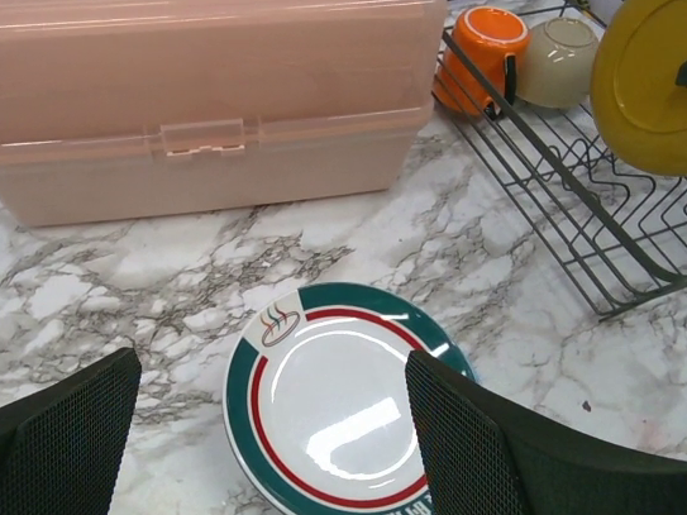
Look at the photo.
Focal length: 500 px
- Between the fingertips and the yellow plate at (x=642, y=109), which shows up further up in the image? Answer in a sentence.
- The yellow plate at (x=642, y=109) is further up in the image.
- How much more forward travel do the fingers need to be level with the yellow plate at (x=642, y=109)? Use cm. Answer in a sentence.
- Looking down the gripper's axis, the fingertips are behind the yellow plate at (x=642, y=109) by 25.3 centimeters.
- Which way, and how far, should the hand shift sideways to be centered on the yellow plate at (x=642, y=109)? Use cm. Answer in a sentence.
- To be in line with the yellow plate at (x=642, y=109), the fingertips should slide 26.0 centimeters to the right.
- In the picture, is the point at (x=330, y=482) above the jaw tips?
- No.
